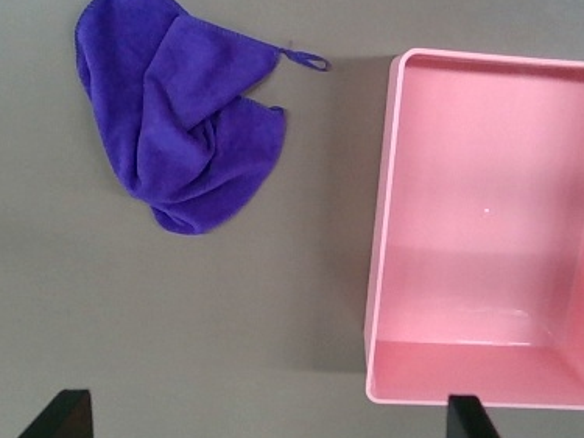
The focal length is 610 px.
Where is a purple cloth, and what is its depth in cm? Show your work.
Location: (192, 145)
Edge pixels: (77, 52), (276, 162)
Size in pixels = sqrt((276 - 77)^2 + (162 - 52)^2) = 227 px
Real size ≈ 20.8 cm
Distance from the camera = focal length * real size / size in pixels = 610 * 20.8 / 227 = 55.9 cm
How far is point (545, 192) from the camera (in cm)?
60.9
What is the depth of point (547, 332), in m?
0.65
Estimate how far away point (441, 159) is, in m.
0.60
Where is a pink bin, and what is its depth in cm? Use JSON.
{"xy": [524, 167], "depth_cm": 60.1}
